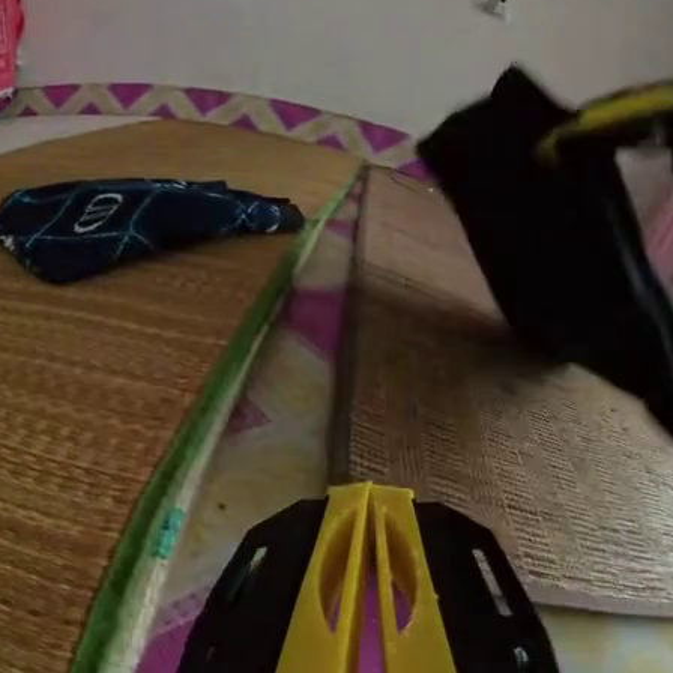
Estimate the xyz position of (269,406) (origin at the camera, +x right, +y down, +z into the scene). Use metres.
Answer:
(-0.055, 0.055, 0.342)

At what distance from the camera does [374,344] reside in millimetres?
444

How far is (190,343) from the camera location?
347mm

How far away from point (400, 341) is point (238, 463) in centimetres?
24.6

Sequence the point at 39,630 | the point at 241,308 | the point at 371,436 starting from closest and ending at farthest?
the point at 39,630, the point at 371,436, the point at 241,308

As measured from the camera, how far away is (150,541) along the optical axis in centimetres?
19.0

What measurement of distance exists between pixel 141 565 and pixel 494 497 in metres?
0.251

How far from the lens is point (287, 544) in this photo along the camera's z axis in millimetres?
88

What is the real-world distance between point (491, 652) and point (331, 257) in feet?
2.105

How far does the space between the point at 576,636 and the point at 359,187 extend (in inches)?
52.04

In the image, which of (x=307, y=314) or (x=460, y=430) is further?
(x=307, y=314)

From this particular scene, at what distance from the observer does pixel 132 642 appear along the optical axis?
147 mm

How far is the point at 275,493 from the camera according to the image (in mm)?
262

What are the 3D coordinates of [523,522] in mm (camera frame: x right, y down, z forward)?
(143, 134, 279)

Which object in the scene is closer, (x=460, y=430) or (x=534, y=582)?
(x=534, y=582)

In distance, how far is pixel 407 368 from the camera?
42.2 centimetres

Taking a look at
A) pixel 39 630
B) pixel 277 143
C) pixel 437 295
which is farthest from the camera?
pixel 277 143

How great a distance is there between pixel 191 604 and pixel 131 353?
0.201 meters

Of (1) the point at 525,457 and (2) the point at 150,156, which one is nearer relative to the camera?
(1) the point at 525,457

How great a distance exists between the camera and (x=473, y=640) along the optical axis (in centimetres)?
5.9

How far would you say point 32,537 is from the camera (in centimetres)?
17.1

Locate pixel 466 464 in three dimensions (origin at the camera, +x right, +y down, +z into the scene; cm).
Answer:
(10.4, 9.9, 31.7)

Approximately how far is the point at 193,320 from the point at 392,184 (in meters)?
1.392
